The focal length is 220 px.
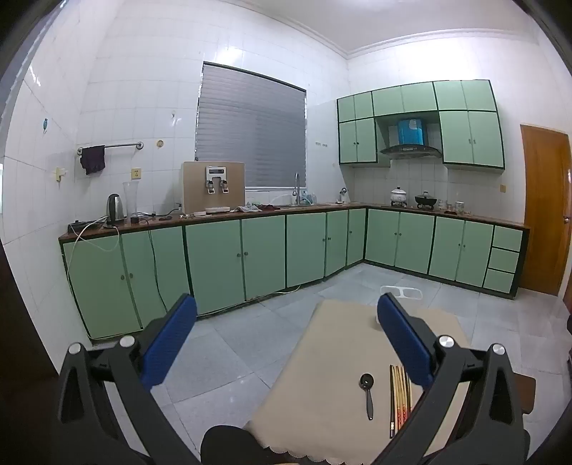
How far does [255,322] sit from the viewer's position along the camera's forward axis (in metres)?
1.557

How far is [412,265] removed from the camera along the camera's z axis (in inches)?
91.90

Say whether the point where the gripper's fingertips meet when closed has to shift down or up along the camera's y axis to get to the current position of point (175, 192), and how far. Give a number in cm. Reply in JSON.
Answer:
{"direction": "up", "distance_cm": 40.7}

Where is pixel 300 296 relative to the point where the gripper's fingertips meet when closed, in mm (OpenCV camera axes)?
(123, 534, 1855)

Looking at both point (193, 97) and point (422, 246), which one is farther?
point (422, 246)

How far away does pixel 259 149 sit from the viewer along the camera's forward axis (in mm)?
2238

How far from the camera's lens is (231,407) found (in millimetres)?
787

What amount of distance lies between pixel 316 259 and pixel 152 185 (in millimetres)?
1701

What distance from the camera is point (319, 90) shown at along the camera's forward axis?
266.6 centimetres

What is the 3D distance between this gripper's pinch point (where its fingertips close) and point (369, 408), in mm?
455

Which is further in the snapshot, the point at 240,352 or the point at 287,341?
the point at 287,341

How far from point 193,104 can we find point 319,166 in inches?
70.69

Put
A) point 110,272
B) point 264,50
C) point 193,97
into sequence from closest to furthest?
1. point 110,272
2. point 193,97
3. point 264,50

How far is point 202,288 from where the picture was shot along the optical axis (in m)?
1.494

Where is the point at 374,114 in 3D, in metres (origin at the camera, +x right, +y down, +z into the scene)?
(1.183, -1.619, 2.486)

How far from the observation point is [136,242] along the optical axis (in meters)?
1.140

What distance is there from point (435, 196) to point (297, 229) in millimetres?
1999

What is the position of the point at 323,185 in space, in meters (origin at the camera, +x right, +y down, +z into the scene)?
(0.495, -0.674, 2.946)

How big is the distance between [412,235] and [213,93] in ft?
8.772

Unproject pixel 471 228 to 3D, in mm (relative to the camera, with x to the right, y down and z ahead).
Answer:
(1936, -72, 1710)

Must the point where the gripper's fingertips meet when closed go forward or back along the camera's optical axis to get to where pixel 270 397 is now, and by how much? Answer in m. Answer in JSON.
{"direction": "forward", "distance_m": 0.274}

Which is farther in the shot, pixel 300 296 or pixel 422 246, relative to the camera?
pixel 422 246

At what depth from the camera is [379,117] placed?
2.470 metres

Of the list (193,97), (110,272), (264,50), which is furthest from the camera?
(264,50)

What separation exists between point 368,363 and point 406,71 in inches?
146.54

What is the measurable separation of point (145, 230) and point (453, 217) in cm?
277.0

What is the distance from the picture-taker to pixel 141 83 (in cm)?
129.9
